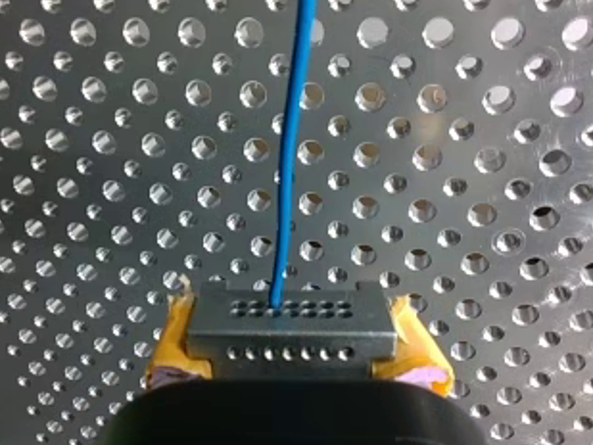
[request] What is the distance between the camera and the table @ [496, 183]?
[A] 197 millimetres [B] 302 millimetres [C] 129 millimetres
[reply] [A] 197 millimetres
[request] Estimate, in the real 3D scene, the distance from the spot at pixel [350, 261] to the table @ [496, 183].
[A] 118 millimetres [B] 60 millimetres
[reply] [B] 60 millimetres
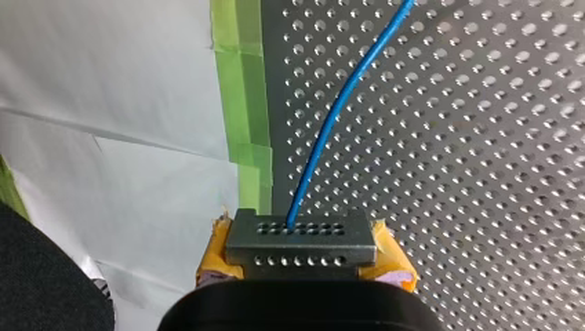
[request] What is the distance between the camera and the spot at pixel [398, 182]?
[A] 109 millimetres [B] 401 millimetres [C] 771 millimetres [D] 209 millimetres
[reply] [B] 401 millimetres
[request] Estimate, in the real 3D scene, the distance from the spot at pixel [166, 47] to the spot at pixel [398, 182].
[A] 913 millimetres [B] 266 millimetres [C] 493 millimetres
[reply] [B] 266 millimetres
